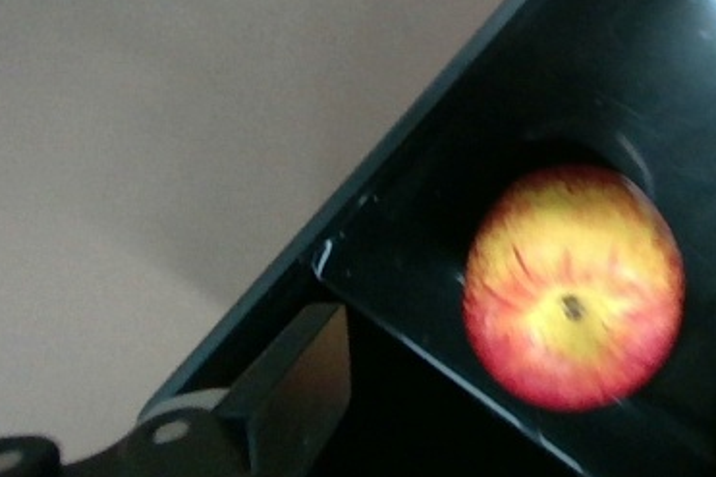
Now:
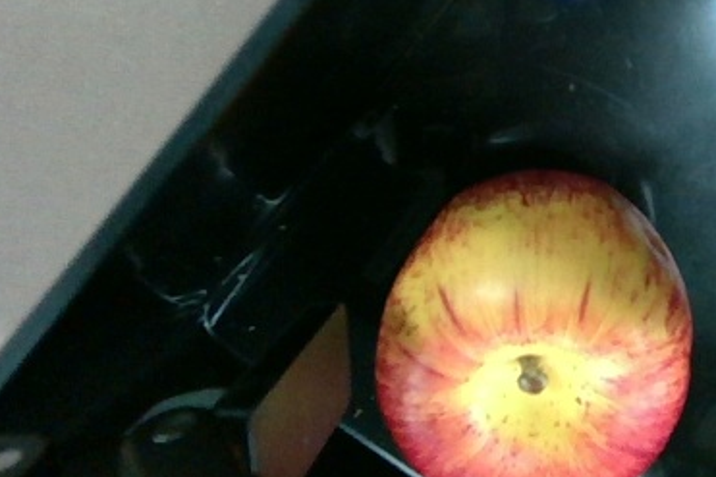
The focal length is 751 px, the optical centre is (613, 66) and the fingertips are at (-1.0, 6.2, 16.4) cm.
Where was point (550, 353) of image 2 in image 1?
[588, 294]
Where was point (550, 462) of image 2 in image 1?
[585, 368]
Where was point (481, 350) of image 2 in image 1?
[542, 291]
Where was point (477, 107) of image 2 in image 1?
[526, 112]
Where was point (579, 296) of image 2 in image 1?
[609, 256]
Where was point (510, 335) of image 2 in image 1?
[563, 281]
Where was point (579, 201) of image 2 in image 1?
[607, 190]
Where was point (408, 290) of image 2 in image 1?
[489, 247]
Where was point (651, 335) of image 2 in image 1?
[657, 284]
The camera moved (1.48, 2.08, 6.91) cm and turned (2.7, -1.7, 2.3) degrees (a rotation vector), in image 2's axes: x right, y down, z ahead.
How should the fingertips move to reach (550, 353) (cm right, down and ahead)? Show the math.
In image 1: (588, 294)
Lens distortion: small
With the camera's turn undone = (588, 294) rotated by (-2.7, 1.7, -2.3) degrees = (620, 334)
Parallax in x = 620 − 550 = 70 px
Pixels from centre = 620 − 613 = 7 px
Depth = (focal length × move right − pixels from centre × move ahead) ÷ parallax = (751 × 1.48 − 7 × 6.91) ÷ 70 = (1111.48 − 48.37) ÷ 70 = 1063.11 ÷ 70 = 15.2 cm
Right of the camera = (x − centre x) × depth ÷ focal length = (550 − 613) × 15.2 ÷ 751 = -1.3 cm
Down from the camera = (y − centre y) × depth ÷ focal length = (353 − 66) × 15.2 ÷ 751 = 5.8 cm
From the fingertips = (right, down, depth) − fingertips = (-1.3, 5.8, 15.2) − (-1.0, 6.2, 16.4) = (-0.3, -0.4, -1.2) cm
Between the fingers? yes
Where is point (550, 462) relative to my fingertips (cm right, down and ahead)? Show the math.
In image 1: (585, 368)
Lens distortion: small
With the camera's turn undone = (585, 368) rotated by (-2.7, 1.7, -2.3) degrees = (620, 410)
Parallax in x = 620 − 550 = 70 px
Pixels from centre = 620 − 613 = 7 px
Depth = (focal length × move right − pixels from centre × move ahead) ÷ parallax = (751 × 1.48 − 7 × 6.91) ÷ 70 = (1111.48 − 48.37) ÷ 70 = 1063.11 ÷ 70 = 15.2 cm
Right of the camera = (x − centre x) × depth ÷ focal length = (550 − 613) × 15.2 ÷ 751 = -1.3 cm
Down from the camera = (y − centre y) × depth ÷ focal length = (462 − 66) × 15.2 ÷ 751 = 8.0 cm
From the fingertips = (right, down, depth) − fingertips = (-1.3, 8.0, 15.2) − (-1.0, 6.2, 16.4) = (-0.3, 1.8, -1.2) cm
Between the fingers? maybe
